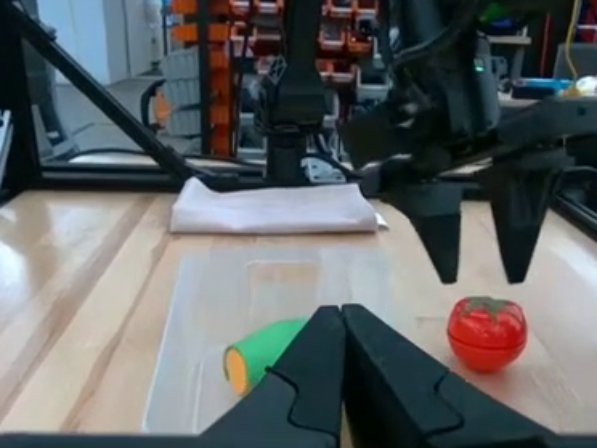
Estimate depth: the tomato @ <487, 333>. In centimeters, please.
around 35.4 cm

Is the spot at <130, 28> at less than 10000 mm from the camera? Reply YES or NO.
YES

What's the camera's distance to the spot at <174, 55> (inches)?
around 96.3 in

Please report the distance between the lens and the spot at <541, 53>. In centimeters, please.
around 350.4 cm

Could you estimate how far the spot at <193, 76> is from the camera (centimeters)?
around 240.7 cm

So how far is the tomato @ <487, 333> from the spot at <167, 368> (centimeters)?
around 22.1 cm

